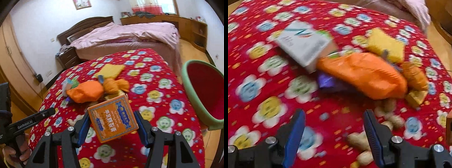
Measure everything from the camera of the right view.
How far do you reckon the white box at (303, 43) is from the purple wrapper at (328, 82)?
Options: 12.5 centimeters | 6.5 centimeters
6.5 centimeters
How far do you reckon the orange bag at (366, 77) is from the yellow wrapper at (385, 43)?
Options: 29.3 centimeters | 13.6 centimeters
13.6 centimeters
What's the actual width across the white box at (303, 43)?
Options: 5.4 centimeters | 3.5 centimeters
5.4 centimeters
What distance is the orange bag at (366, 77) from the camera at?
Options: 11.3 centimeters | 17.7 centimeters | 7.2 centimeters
17.7 centimeters
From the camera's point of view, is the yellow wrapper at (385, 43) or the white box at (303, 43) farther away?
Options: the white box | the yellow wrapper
the yellow wrapper
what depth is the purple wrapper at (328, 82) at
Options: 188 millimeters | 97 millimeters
188 millimeters
